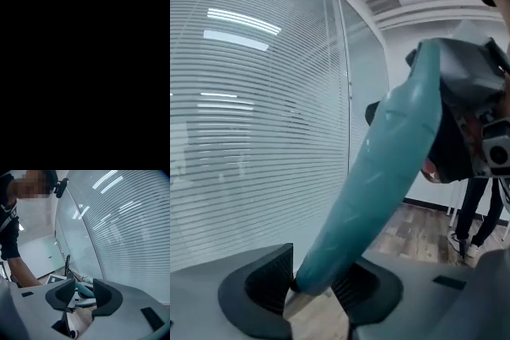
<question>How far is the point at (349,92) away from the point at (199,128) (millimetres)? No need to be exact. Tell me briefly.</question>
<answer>Approximately 909 mm.</answer>
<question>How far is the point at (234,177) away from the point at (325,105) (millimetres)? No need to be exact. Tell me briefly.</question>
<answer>Approximately 581 mm.</answer>
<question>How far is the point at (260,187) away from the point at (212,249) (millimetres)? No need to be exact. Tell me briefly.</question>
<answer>Approximately 309 mm.</answer>
